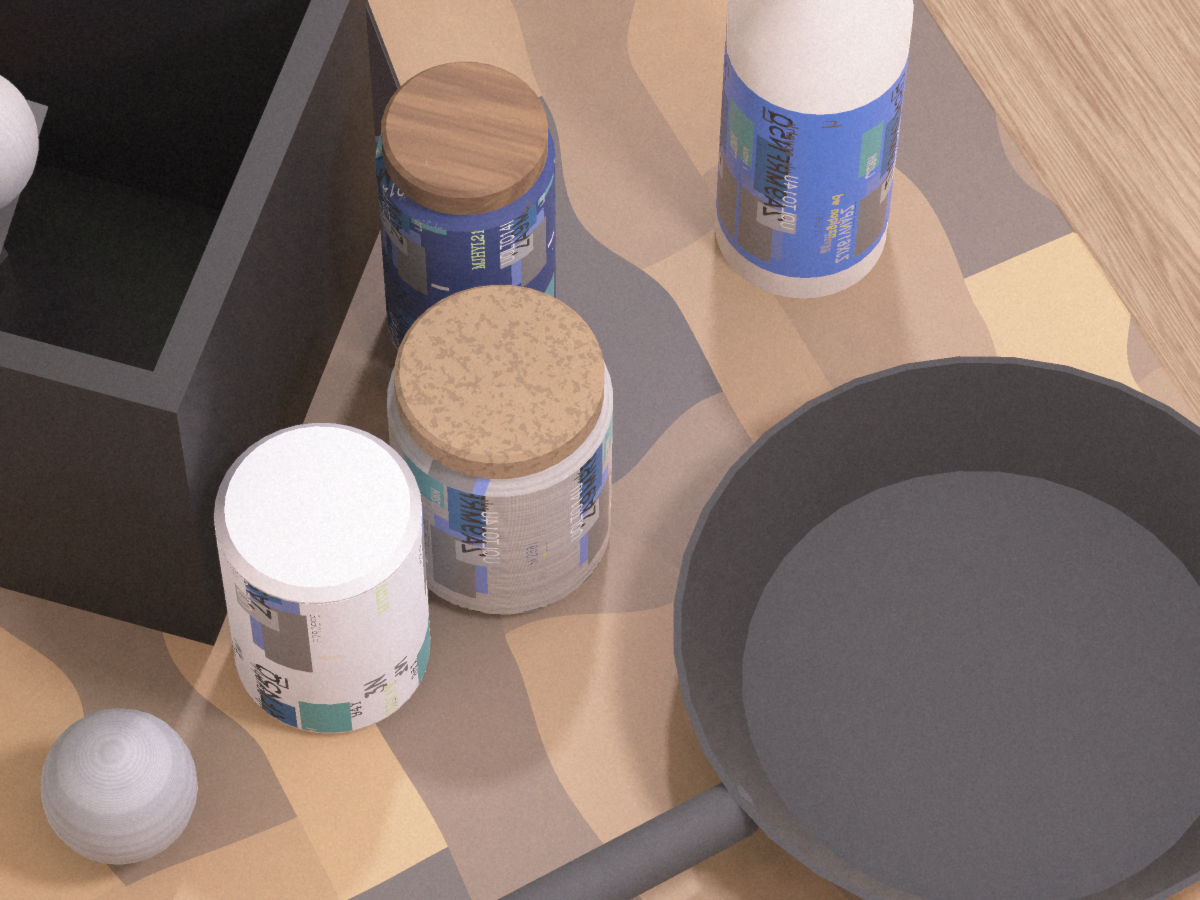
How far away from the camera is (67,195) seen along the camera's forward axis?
1.628 m

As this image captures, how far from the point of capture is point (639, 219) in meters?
1.628

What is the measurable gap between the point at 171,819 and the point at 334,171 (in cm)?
25.4

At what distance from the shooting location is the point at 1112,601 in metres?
1.535

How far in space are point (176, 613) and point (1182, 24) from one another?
145.1cm

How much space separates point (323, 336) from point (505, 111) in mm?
138

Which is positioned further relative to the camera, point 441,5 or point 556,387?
point 441,5

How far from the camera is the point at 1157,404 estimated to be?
5.025 feet

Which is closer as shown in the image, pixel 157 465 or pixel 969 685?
pixel 157 465

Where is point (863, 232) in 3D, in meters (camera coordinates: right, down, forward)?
(0.104, -0.085, 1.582)

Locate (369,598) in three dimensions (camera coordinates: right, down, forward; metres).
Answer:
(-0.081, 0.052, 1.424)

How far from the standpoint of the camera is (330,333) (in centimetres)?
158.4

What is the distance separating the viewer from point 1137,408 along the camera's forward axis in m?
1.535

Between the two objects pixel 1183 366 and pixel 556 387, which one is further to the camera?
pixel 1183 366

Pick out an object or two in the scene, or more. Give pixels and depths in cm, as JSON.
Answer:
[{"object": "can", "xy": [324, 576], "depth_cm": 141.7}]

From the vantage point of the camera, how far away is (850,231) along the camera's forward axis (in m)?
1.575

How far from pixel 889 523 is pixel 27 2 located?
386 mm

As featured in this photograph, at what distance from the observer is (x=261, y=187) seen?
56.25 inches
